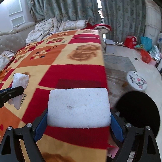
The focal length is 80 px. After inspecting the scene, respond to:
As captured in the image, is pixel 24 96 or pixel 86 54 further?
pixel 86 54

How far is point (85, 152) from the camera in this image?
4.34 inches

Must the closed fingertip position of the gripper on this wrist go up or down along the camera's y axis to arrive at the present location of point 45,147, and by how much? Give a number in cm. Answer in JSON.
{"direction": "down", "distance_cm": 10.7}

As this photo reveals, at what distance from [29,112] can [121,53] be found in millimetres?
1646

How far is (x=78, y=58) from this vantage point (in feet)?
1.116

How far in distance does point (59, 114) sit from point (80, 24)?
1644 millimetres

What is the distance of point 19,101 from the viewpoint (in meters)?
0.125

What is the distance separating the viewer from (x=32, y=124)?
0.210 ft

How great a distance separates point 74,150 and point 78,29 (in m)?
1.656

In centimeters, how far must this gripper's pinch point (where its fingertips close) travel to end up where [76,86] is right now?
11.4

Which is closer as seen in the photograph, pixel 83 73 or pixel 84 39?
pixel 83 73

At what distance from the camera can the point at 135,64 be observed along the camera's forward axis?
3.551 feet

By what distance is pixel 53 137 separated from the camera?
136 millimetres

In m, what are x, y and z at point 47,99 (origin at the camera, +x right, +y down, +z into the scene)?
(-0.100, 0.054, 0.209)

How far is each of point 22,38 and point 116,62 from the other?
1.942 metres

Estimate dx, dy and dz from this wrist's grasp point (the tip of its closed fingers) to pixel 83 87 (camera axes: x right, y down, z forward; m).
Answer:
(0.011, -0.030, 0.105)

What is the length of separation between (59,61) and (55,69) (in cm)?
5.9

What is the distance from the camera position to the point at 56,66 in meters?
0.317

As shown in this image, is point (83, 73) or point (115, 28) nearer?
point (83, 73)

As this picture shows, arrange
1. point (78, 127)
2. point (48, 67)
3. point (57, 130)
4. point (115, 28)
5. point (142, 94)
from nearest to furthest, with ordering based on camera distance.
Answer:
point (78, 127)
point (57, 130)
point (142, 94)
point (48, 67)
point (115, 28)

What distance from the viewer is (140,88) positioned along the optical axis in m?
0.569

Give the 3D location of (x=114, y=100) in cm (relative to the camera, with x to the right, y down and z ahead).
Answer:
(33.6, 18.7, 70.2)

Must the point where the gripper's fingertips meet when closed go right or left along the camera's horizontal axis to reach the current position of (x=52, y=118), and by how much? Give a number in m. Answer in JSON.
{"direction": "left", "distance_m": 0.033}

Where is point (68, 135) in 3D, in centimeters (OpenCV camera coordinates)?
(-2.7, 12.1, 14.1)

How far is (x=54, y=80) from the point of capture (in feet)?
0.856

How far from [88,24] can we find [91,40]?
4.033ft

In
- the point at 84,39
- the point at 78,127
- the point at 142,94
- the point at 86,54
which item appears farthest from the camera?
the point at 84,39
